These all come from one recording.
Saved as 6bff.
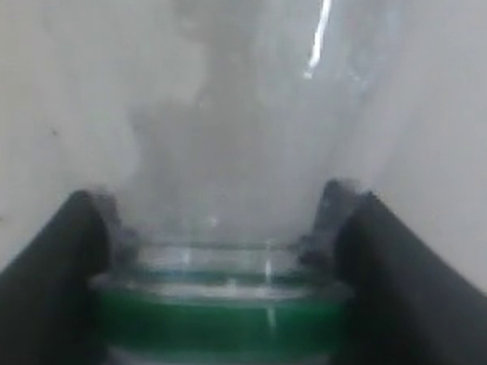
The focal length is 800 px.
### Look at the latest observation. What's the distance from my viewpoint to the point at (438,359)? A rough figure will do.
8cm

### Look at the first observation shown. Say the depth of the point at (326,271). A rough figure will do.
11cm

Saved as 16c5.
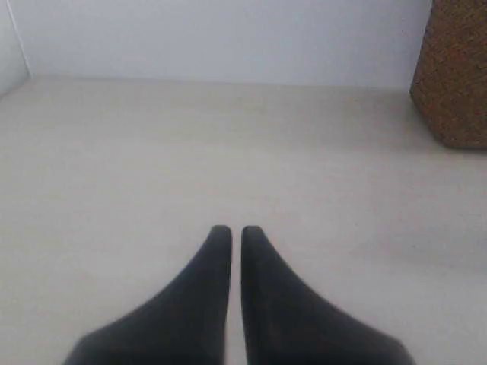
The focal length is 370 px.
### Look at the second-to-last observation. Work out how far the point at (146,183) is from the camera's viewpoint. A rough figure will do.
14cm

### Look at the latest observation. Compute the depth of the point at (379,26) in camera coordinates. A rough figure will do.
59cm

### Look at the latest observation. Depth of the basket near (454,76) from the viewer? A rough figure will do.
45cm

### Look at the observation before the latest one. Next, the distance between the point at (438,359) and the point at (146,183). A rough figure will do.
7cm

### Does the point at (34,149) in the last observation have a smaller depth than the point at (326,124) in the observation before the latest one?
no

